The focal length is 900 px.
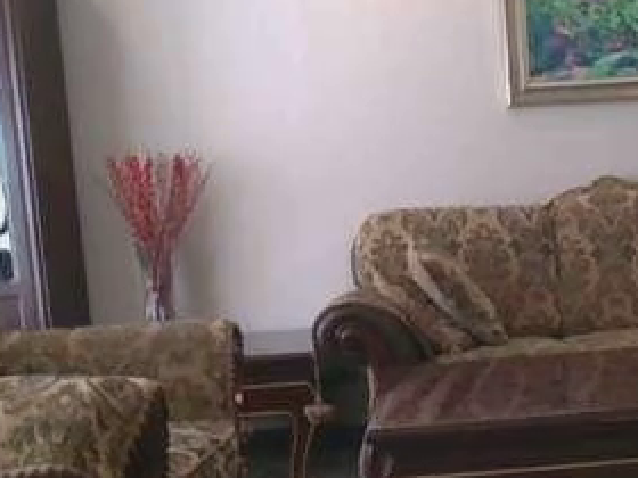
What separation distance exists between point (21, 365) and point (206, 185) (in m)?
1.565

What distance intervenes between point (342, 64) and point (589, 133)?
1.035 meters

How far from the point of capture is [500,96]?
3.646 m

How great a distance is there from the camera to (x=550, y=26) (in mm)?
3614

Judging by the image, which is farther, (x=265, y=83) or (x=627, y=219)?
(x=265, y=83)

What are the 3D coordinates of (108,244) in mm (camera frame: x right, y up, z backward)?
(-839, -32, -3823)

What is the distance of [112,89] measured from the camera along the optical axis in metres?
3.814

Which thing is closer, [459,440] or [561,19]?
[459,440]

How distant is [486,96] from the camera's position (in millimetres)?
3652

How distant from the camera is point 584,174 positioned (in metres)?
3.609

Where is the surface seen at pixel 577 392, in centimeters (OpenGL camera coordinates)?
(52.9, -31.5, -177.7)

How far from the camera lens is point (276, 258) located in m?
3.754

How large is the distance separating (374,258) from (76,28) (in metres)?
1.539

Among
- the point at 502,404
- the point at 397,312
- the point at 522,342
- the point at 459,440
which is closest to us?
the point at 459,440

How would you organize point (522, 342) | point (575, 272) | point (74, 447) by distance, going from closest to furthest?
point (74, 447) → point (522, 342) → point (575, 272)

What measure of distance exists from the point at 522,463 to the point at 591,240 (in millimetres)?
1884

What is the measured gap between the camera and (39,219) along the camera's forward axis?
3445 millimetres

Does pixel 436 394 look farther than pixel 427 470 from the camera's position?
Yes

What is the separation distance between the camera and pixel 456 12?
366.3cm

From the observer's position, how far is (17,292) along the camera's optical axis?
3.435 m

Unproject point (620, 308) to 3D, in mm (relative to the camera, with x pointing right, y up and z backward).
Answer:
(1131, -257, -3251)

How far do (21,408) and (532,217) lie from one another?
2366mm

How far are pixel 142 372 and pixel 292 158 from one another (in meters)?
1.629
